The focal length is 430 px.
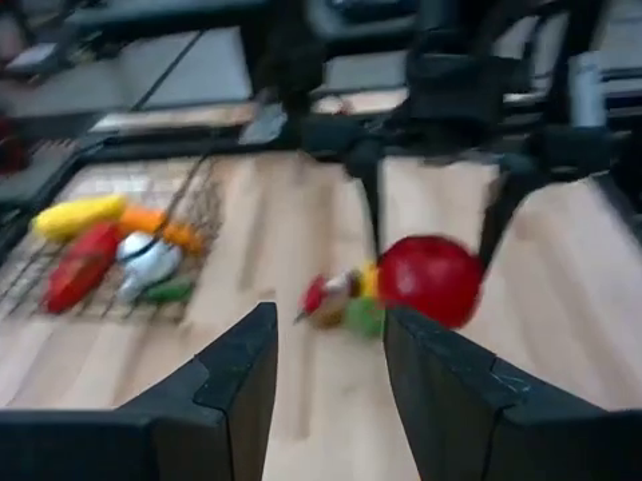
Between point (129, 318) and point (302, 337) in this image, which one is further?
point (129, 318)

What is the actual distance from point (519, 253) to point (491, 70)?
0.888 feet

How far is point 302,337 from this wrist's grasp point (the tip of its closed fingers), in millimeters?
300

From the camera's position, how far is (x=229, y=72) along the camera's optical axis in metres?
3.15

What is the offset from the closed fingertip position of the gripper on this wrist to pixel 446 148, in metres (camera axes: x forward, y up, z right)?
(0.176, 0.079, 0.077)

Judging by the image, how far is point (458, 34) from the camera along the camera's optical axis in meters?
0.27

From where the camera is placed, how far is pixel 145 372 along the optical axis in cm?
38.5

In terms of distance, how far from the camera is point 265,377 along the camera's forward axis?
0.275 ft

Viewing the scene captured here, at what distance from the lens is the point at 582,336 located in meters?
0.38

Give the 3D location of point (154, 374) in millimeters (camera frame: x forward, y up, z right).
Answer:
(382, -122, -151)

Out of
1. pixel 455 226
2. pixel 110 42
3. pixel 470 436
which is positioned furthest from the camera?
pixel 110 42

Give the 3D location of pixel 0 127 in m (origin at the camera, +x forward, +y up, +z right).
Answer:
(2.299, 0.635, -1.797)

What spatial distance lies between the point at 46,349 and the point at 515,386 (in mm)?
468

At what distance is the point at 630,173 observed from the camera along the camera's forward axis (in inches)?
25.80

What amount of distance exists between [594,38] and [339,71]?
1.566 feet

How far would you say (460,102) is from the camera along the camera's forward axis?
255mm

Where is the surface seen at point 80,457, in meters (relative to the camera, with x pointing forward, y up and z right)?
(0.035, -0.018, -0.020)

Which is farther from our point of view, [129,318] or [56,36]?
[56,36]

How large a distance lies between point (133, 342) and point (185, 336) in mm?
52

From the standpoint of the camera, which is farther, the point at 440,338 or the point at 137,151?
the point at 137,151

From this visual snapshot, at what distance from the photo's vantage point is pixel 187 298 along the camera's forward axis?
0.45m

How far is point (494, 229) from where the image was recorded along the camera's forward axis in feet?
0.92

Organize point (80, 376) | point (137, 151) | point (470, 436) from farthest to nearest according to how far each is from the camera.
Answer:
point (137, 151) > point (80, 376) > point (470, 436)

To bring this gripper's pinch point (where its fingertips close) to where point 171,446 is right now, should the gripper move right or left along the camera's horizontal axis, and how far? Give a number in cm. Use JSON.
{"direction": "left", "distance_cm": 1.7}

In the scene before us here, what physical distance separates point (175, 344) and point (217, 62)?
3.37 metres

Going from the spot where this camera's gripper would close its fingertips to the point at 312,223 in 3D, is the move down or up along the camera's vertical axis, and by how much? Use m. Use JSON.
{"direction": "up", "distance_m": 0.040}

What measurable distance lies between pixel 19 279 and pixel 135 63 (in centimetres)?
356.6
